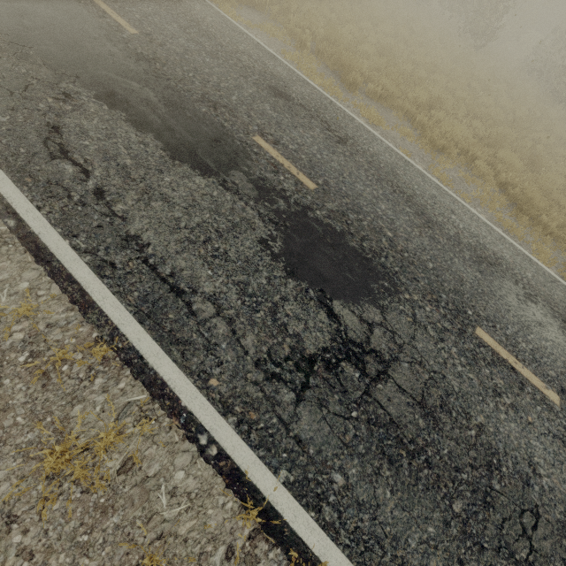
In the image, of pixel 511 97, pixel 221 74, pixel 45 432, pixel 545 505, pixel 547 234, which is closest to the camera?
pixel 45 432

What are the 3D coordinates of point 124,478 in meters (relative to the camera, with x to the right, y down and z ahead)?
(-1.37, 1.68, 2.43)

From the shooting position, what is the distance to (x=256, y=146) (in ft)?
16.7

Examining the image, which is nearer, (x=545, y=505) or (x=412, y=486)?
(x=412, y=486)

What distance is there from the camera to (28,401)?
98.3 inches

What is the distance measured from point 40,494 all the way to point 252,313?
2335 mm

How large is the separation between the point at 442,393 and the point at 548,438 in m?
1.66

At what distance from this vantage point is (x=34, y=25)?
4.87 metres

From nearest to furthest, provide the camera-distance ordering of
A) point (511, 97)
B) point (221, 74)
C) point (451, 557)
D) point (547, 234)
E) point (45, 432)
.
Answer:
point (45, 432), point (451, 557), point (221, 74), point (547, 234), point (511, 97)

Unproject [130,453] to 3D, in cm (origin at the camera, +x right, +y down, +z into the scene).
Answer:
(-136, 151, 251)

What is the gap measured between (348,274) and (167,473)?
3.17 meters

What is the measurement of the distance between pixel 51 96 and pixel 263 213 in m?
3.54

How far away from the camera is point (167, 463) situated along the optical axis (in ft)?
8.38

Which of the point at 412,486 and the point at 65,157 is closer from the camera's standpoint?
the point at 412,486

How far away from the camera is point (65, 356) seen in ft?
8.70

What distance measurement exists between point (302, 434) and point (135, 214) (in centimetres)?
327

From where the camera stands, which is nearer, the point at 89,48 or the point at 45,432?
the point at 45,432

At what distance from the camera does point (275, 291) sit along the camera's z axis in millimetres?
3646

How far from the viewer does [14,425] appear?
7.83 feet

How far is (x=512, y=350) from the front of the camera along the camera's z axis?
445 centimetres

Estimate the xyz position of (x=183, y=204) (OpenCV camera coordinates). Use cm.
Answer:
(-137, -108, 390)

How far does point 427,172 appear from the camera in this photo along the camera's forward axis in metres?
7.38

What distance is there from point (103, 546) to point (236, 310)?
223 centimetres
